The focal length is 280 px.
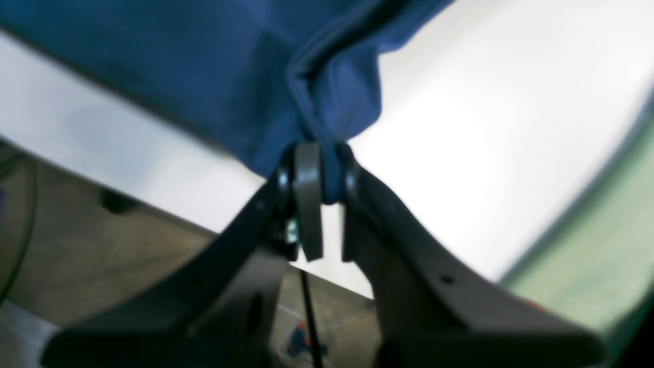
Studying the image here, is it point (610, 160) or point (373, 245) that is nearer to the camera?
point (373, 245)

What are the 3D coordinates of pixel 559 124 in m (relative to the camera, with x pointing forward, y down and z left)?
(0.179, -0.039, -0.149)

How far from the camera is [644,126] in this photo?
191 millimetres

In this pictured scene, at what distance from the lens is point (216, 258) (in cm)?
6.4

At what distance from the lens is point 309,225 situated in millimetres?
99

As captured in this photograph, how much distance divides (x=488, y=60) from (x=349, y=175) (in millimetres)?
121

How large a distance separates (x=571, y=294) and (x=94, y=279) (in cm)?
119.9

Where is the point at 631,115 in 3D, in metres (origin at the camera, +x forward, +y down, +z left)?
(0.187, -0.047, -0.207)

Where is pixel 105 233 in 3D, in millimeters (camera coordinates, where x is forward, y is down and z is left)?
(861, 151, 688)

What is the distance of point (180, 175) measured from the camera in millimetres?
150

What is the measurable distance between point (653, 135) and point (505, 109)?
0.397ft

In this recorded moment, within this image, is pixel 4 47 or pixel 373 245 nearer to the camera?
pixel 373 245

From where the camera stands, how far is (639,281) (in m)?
0.253

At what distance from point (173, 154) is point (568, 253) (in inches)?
11.22

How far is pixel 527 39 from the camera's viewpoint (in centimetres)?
15.4

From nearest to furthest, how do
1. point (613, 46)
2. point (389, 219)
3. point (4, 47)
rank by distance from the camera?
point (389, 219), point (4, 47), point (613, 46)

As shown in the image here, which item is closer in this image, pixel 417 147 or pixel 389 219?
pixel 389 219

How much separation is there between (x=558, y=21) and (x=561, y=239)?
15.1cm

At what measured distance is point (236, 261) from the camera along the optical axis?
6.3 centimetres

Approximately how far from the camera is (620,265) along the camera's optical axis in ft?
0.776

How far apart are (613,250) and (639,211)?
0.037 m

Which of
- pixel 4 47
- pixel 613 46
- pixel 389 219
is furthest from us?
pixel 613 46

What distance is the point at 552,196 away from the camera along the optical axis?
0.658 feet
